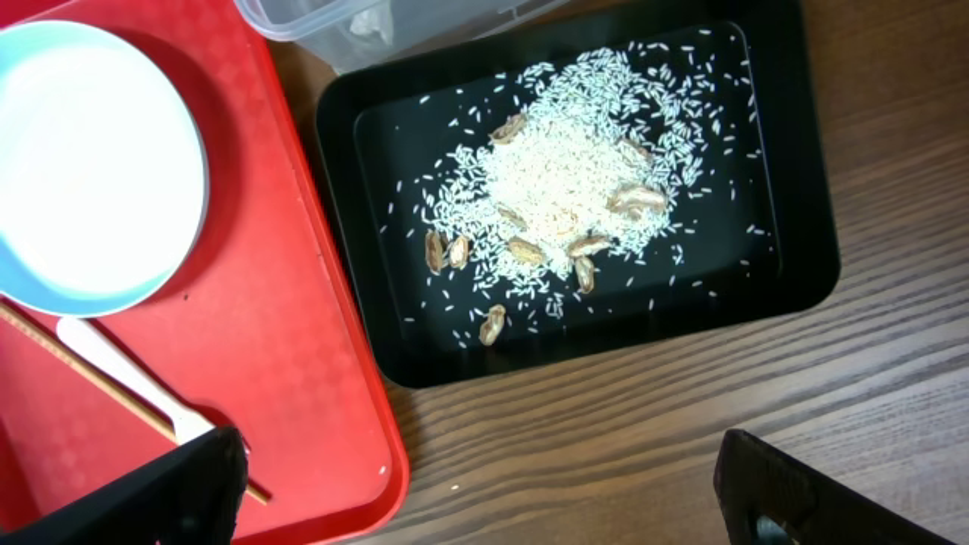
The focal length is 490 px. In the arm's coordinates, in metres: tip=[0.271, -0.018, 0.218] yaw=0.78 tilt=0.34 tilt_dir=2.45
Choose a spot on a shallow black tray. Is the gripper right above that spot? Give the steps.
Shallow black tray: at (385, 137)
Spot straight below the gripper: (493, 293)
Error right in the picture ≈ -0.070 m
Error up in the picture ≈ 0.100 m
Picture right, in the arm's axes = (cos(yaw), sin(yaw)) = (cos(0.78), sin(0.78)) = (0.711, 0.703)
Picture up, in the arm's axes = (-sin(yaw), cos(yaw)) = (-0.703, 0.711)
Move = error right * picture right + error up * picture up = -0.070 * (0.711, 0.703) + 0.100 * (-0.703, 0.711) = (-0.120, 0.022) m
Target = tip + move = (0.271, -0.018) + (-0.120, 0.022) = (0.151, 0.004) m
Length of the move = sqrt((-0.120)^2 + 0.022^2) = 0.122 m
Lined up (within 0.02 m)? 0.122 >= 0.02, so no
